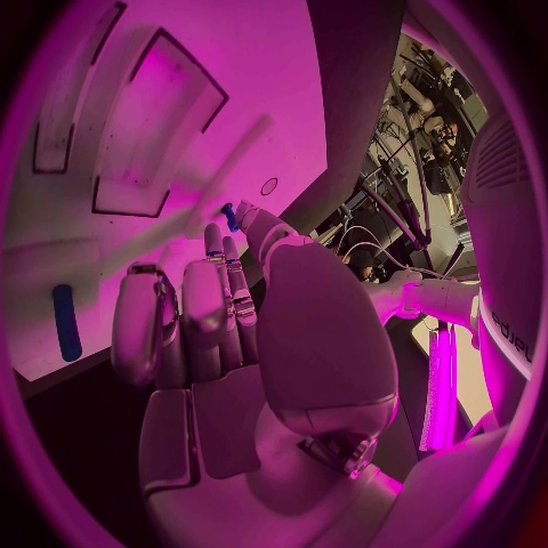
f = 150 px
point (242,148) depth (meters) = 0.098
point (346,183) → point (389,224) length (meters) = 1.193
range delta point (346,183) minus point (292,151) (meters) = 0.231
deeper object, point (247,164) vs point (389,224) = point (389,224)
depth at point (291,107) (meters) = 0.091
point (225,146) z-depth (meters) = 0.091
